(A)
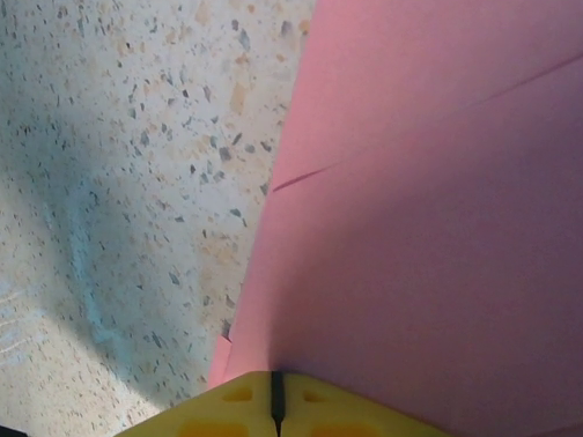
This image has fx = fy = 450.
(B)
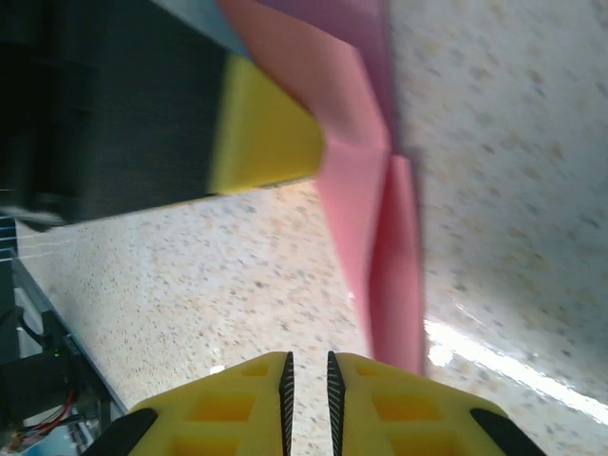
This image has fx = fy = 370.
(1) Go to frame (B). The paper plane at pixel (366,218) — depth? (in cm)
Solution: 13.1 cm
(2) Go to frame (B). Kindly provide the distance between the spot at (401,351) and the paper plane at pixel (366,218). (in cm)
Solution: 4.8 cm
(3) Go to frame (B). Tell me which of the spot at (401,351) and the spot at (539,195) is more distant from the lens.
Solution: the spot at (401,351)
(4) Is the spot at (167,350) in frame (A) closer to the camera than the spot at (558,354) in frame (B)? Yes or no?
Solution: no
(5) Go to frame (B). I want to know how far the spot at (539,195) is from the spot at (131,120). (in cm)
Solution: 10.7 cm
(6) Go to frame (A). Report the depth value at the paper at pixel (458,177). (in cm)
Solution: 5.9 cm
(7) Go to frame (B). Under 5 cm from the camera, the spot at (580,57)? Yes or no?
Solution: no
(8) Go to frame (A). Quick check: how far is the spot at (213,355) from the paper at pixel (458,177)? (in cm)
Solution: 7.6 cm
